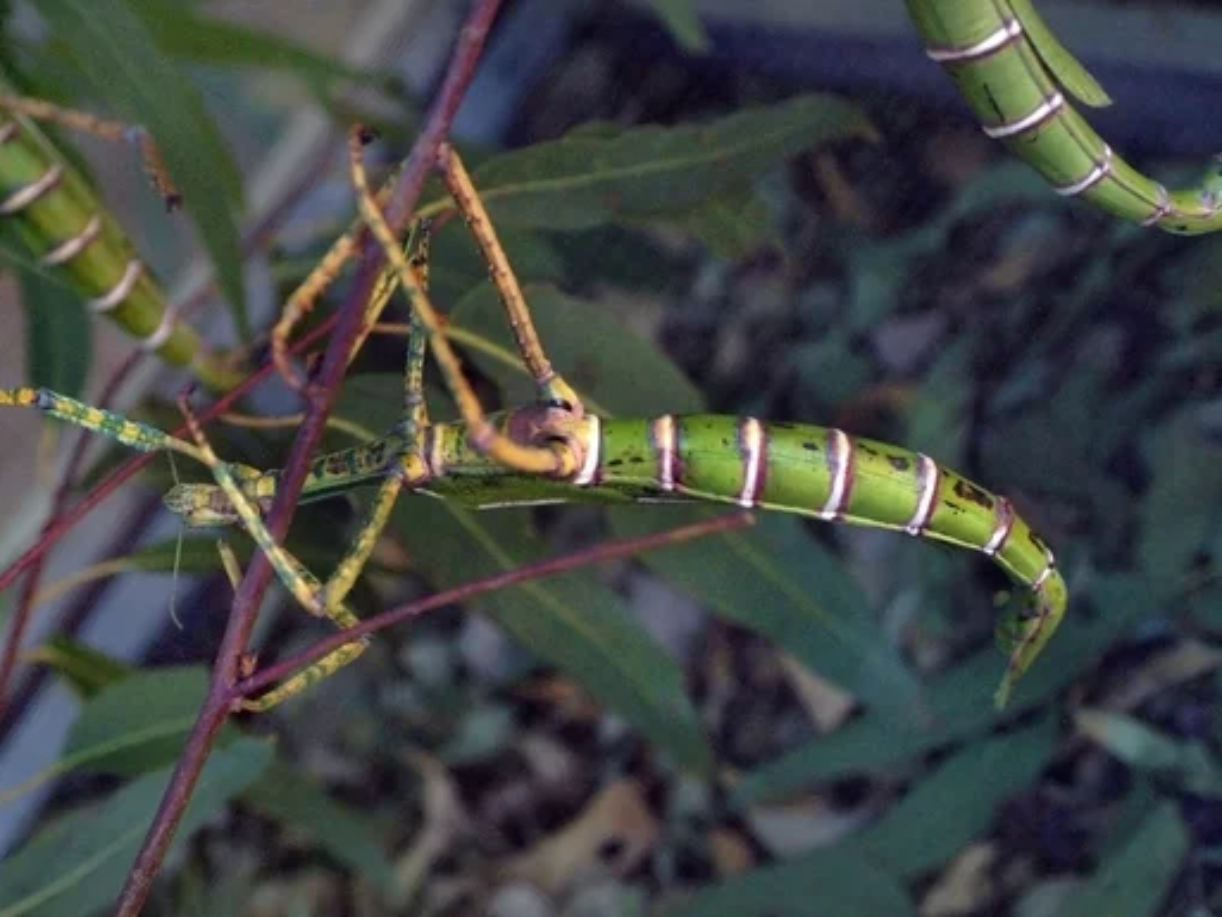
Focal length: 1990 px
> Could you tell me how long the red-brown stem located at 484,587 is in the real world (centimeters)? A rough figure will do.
Roughly 8 centimetres.
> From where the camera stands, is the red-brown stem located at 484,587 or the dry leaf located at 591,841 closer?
The red-brown stem.
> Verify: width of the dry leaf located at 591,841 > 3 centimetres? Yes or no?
No.
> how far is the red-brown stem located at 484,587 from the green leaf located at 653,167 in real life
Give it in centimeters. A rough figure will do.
Roughly 10 centimetres.
